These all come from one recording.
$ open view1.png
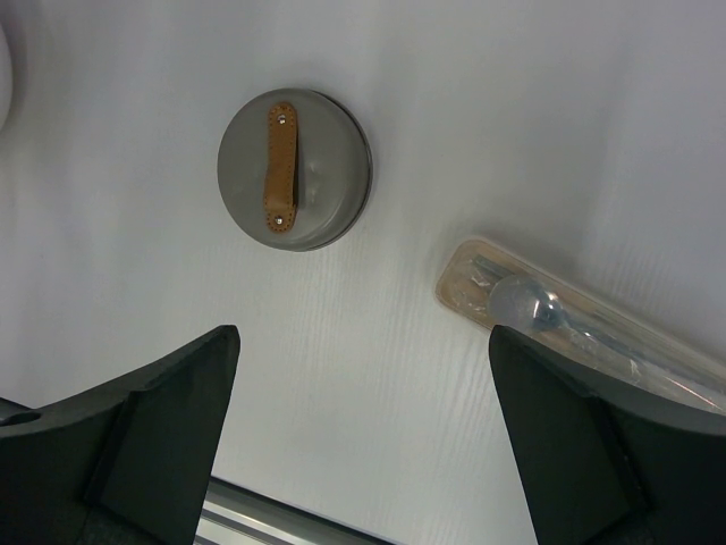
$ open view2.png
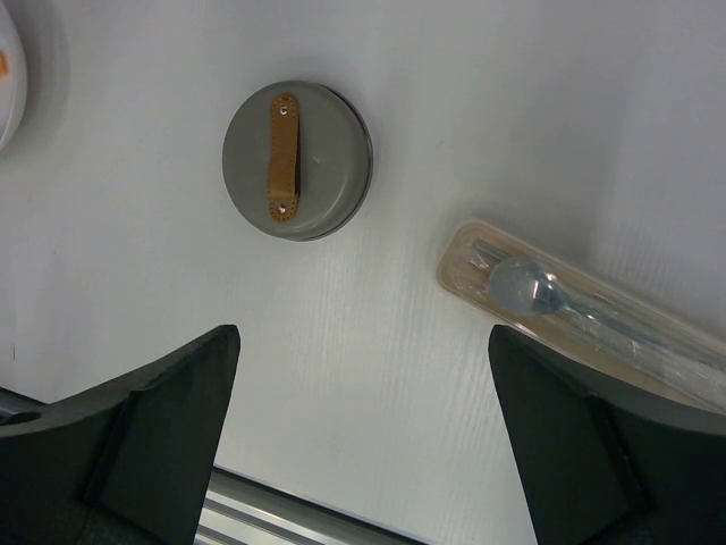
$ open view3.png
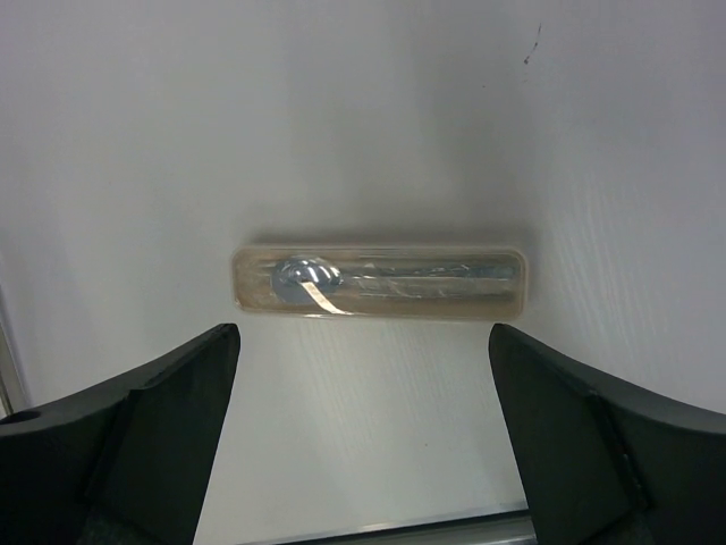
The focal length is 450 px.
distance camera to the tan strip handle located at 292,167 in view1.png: 0.279 meters
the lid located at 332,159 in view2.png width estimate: 0.106 meters
